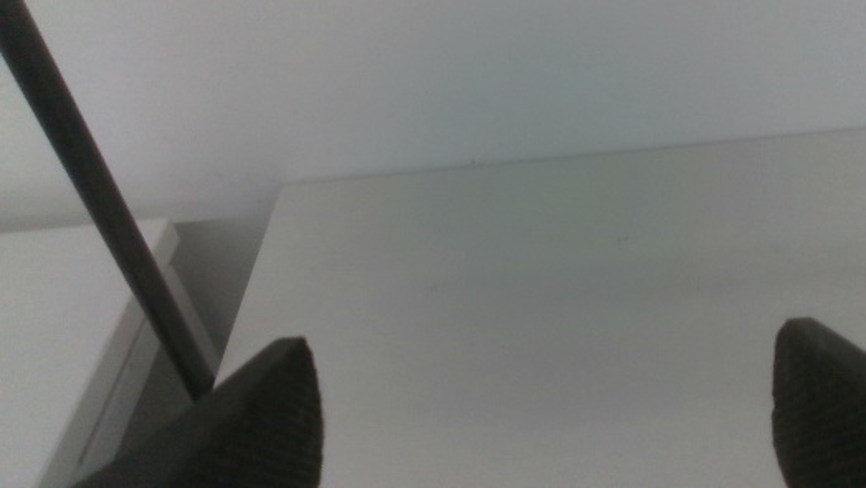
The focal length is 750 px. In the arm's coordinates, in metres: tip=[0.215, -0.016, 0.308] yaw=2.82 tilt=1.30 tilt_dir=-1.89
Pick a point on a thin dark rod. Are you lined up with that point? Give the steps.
Thin dark rod: pixel (99, 199)
Where the gripper would land if lowered vertically: below the picture
Error right in the picture ≈ -0.250 m
Error up in the picture ≈ 0.263 m
Picture right, in the arm's axes = (cos(yaw), sin(yaw)) = (cos(2.82), sin(2.82)) = (-0.949, 0.316)
Picture up, in the arm's axes = (-sin(yaw), cos(yaw)) = (-0.316, -0.949)
Move = error right × picture right + error up × picture up = -0.250 × (-0.949, 0.316) + 0.263 × (-0.316, -0.949) = (0.154, -0.329) m
Target = tip + move = (0.215, -0.016) + (0.154, -0.329) = (0.369, -0.345) m
Length of the move = √(0.154² + (-0.329)²) = 0.363 m
Lined up (within 0.02 m)? 0.363 ≥ 0.02, so no
